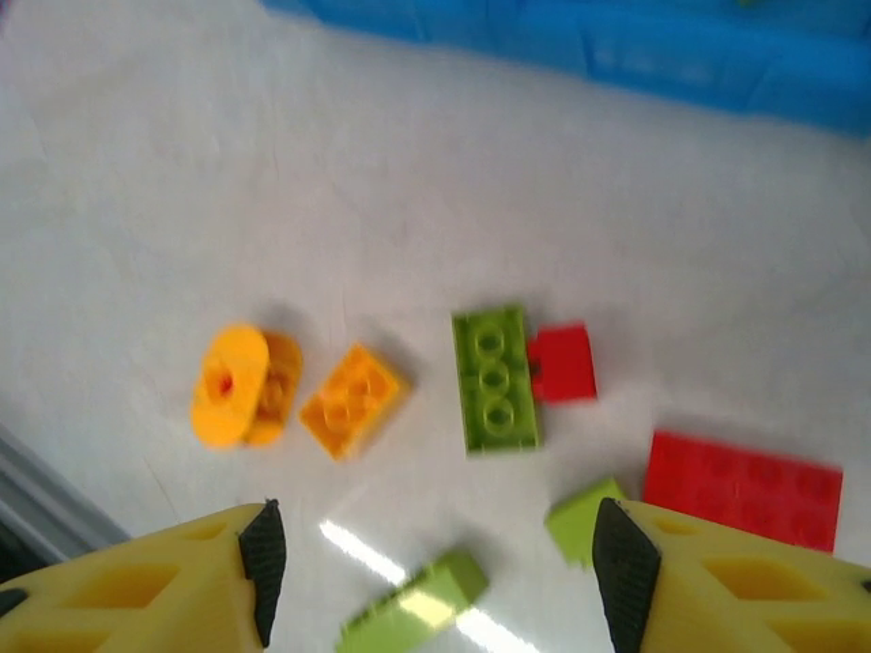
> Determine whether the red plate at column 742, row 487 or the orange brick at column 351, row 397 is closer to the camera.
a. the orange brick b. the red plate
b.
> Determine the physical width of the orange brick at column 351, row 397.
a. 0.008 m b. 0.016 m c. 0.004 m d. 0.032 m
d.
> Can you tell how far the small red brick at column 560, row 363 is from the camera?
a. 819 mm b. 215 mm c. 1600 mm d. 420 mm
b.
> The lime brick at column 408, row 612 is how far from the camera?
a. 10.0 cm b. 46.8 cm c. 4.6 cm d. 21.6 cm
d.
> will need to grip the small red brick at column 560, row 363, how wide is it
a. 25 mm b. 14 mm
a.
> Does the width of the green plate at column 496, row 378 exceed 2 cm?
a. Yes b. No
a.
